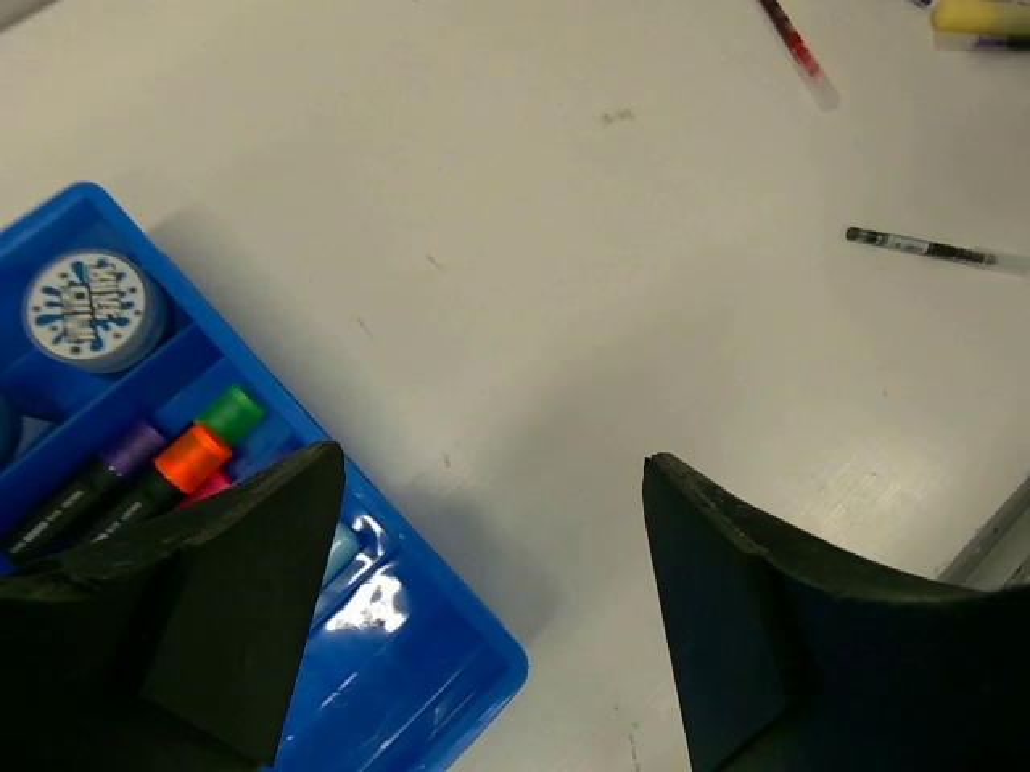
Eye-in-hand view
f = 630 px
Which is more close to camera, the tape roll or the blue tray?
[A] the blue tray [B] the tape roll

[B]

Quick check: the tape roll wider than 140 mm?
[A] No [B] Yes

[A]

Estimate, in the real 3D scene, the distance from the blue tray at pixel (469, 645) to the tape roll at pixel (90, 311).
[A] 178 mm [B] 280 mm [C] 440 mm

[B]

